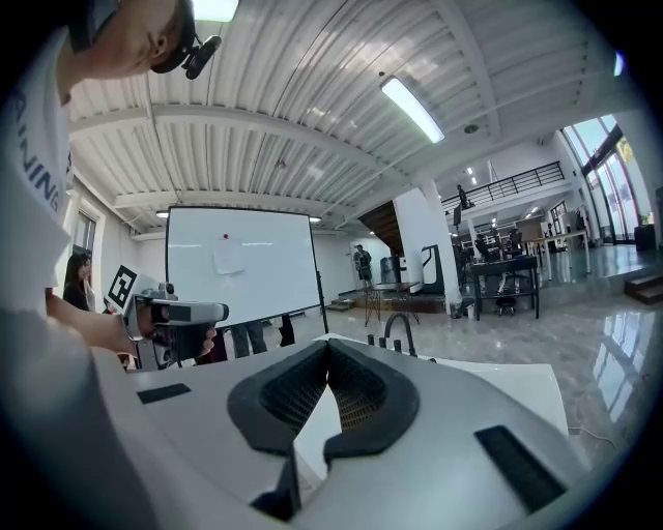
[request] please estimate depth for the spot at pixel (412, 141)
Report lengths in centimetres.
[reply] It's about 194.7 cm away.
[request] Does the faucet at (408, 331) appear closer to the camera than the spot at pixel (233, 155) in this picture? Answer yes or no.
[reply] Yes.
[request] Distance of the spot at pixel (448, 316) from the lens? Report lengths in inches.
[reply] About 94.0 in.
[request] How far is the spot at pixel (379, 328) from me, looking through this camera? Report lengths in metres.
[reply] Maybe 2.658 m.
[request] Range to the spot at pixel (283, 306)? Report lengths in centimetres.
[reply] The spot at pixel (283, 306) sits about 125.0 cm away.
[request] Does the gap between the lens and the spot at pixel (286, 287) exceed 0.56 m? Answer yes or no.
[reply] Yes.
